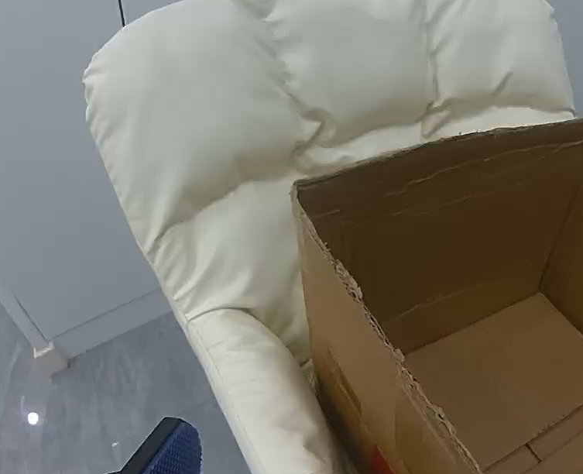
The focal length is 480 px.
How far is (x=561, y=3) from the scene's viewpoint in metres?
0.984

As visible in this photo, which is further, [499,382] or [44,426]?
[44,426]

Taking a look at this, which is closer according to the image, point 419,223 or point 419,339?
point 419,223

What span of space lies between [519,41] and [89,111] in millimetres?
428

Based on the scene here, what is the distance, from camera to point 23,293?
0.865 m

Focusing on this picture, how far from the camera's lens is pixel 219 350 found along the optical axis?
332 mm

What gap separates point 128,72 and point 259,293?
20.4 centimetres

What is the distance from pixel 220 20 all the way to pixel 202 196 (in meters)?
0.151

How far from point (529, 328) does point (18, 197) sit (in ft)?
2.704

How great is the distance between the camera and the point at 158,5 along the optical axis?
686mm

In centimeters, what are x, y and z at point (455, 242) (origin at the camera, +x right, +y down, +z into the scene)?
(12.8, 0.3, 35.8)

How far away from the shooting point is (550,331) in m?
0.414

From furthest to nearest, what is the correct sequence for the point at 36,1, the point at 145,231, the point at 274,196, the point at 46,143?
the point at 46,143 > the point at 36,1 > the point at 274,196 > the point at 145,231

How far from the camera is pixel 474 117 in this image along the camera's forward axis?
1.607 feet

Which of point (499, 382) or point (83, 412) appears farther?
point (83, 412)

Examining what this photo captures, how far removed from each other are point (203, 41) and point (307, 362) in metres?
0.281

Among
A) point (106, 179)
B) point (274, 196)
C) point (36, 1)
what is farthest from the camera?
point (106, 179)

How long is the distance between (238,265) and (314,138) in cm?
14.9

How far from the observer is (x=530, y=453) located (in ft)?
1.066

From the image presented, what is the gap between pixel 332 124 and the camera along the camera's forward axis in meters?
0.444

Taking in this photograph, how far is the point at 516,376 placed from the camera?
0.383 m

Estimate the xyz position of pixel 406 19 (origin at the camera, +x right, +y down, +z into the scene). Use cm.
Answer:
(10.5, -22.3, 43.8)

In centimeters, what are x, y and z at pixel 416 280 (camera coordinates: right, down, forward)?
(9.9, 3.5, 36.9)
